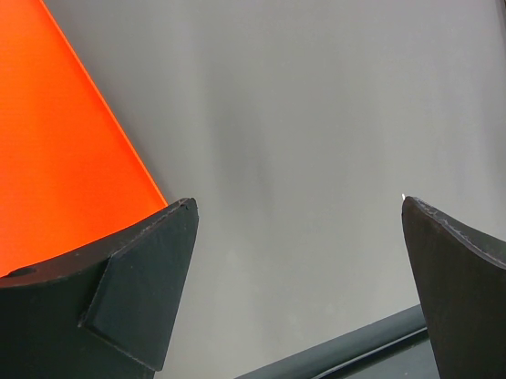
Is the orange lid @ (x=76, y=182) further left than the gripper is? yes
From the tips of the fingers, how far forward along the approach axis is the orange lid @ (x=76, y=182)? 7.4 cm
